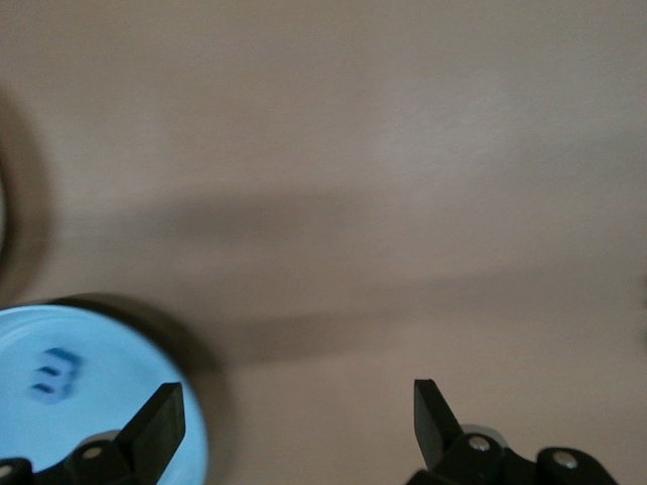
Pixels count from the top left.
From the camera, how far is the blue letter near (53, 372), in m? 0.270 m.
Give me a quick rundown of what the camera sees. A mostly bare, beige surface with soft shadows and faint reflections fills the view. A light blue round object with a darker blue character on it is at the lower left, partly cut off, and the edge of another round item shows at the left. Two black gripper fingers reach in from the bottom.
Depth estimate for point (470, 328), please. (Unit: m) 0.271 m.
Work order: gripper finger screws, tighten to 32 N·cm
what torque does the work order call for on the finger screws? 32 N·cm
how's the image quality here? It's a bit soft and grainy, with dim, diffuse lighting.
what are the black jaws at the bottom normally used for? Gripping and holding objects
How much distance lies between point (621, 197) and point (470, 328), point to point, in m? 0.131 m.
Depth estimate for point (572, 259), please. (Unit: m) 0.263 m.
